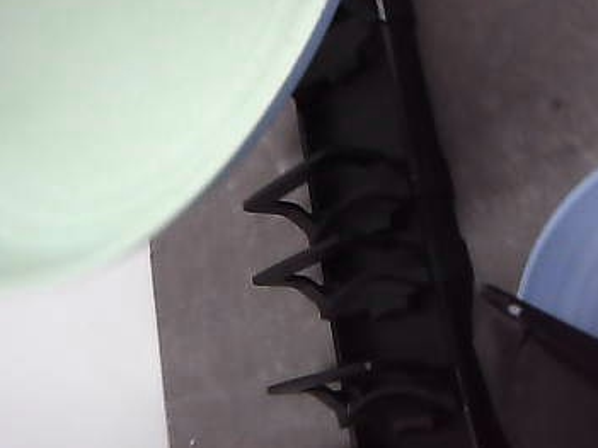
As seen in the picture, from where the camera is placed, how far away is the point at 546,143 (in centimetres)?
39.9

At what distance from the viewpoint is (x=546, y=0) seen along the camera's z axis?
39.8cm

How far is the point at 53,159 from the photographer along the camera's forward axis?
0.256 meters

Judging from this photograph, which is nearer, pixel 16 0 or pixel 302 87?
pixel 16 0

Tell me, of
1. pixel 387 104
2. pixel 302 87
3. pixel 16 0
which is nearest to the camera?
pixel 16 0

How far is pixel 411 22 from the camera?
0.474m

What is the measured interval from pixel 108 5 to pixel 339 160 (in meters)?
0.202

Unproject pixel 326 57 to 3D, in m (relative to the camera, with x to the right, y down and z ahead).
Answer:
(0.018, -0.112, 0.514)

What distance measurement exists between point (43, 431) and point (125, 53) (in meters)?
0.549

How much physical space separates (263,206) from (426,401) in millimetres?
154

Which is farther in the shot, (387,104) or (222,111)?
(387,104)

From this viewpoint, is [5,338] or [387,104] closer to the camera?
[387,104]

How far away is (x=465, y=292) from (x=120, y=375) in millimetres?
436

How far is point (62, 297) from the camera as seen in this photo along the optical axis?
75.3cm

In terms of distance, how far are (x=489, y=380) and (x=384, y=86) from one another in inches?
14.00

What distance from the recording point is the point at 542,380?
0.116 metres

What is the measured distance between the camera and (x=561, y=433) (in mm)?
113

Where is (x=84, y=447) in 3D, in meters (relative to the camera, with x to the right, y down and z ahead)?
(-0.200, 0.208, 0.724)

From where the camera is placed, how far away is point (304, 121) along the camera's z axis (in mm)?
539

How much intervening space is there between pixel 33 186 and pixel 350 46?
0.285 meters

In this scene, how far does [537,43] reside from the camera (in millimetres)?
402

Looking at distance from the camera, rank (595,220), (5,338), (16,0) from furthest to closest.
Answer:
(5,338)
(595,220)
(16,0)

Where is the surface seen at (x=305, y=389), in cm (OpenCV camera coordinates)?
(0.3, 9.5, 46.1)
